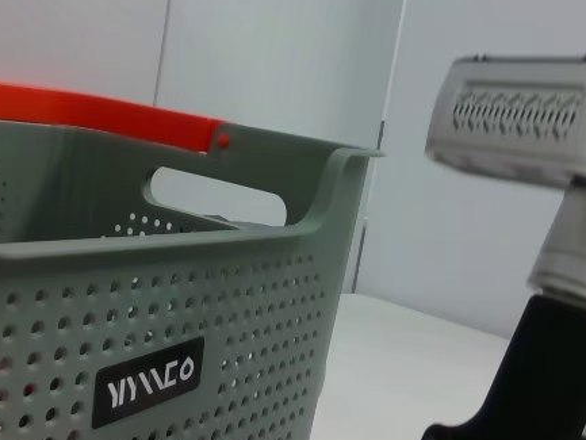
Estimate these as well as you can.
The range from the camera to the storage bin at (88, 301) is 27.0cm.
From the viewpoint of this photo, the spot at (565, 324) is 30.5cm away.
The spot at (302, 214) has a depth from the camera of 47.8cm.
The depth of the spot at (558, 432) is 29.7cm.
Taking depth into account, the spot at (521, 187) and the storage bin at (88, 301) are 70.7cm apart.
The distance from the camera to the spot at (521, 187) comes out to 90.2cm.
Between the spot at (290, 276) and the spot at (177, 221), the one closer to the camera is the spot at (290, 276).
